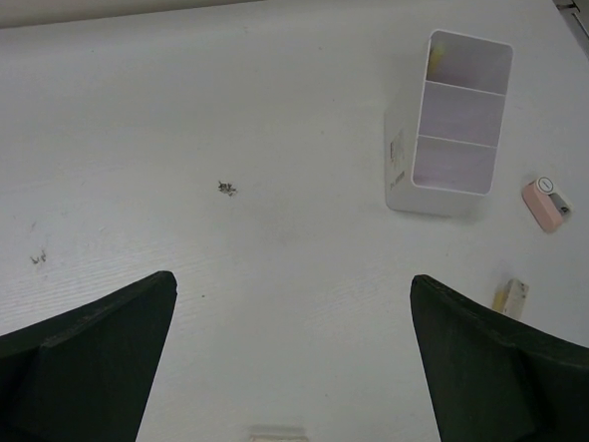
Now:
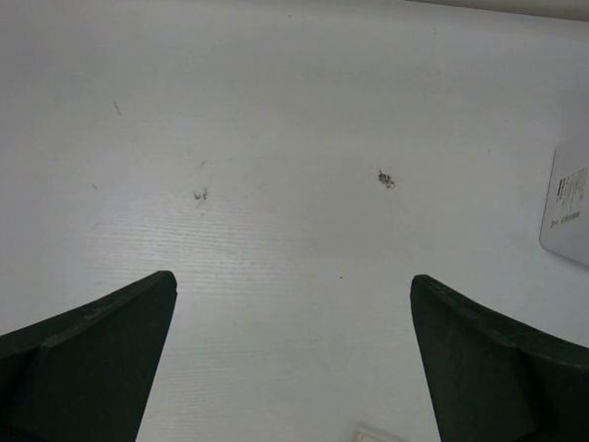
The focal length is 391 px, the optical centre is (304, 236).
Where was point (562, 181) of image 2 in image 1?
[391, 144]
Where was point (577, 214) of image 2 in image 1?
[403, 173]
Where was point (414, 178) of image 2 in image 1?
[254, 179]
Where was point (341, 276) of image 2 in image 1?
[203, 295]
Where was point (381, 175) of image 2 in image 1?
[221, 185]
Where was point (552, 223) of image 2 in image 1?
[391, 186]
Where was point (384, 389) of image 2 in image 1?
[269, 388]
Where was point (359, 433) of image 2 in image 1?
[254, 437]
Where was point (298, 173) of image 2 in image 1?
[137, 207]
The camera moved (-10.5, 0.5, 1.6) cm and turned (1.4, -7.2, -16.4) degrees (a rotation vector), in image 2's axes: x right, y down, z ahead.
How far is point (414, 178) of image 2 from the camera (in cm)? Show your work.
In image 1: (254, 179)
Lens distortion: small
With the camera's turn undone = (254, 179) rotated by (-1.4, 7.2, 16.4) degrees = (319, 184)
Parallax in x = 319 − 414 = -95 px
Pixels from centre = 319 − 304 = 15 px
Depth = (focal length × move right − pixels from centre × move ahead) ÷ parallax = (391 × (-10.5) − 15 × 1.6) ÷ (-95) = (-4105.5 − 24) ÷ (-95) = -4129.5 ÷ (-95) = 43.5 cm
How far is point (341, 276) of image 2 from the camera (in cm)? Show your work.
In image 1: (203, 295)
Lens distortion: small
With the camera's turn undone = (203, 295) rotated by (-1.4, 7.2, 16.4) degrees = (240, 280)
Parallax in x = 240 − 341 = -101 px
Pixels from centre = 240 − 304 = -64 px
Depth = (focal length × move right − pixels from centre × move ahead) ÷ parallax = (391 × (-10.5) − (-64) × 1.6) ÷ (-101) = (-4105.5 − (-102.4)) ÷ (-101) = -4003.1 ÷ (-101) = 39.6 cm
